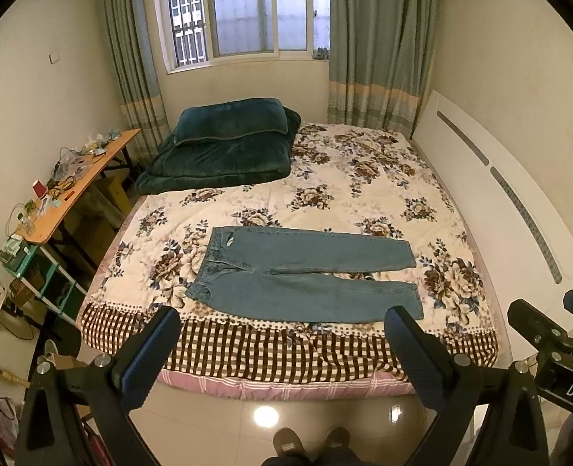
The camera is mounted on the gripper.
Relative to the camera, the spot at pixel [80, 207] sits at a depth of 136 cm.
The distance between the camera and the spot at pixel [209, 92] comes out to 177 cm.
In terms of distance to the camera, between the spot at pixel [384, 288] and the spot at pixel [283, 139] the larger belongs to the spot at pixel [283, 139].
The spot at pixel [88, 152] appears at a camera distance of 131 cm.
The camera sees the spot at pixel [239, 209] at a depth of 113 cm.
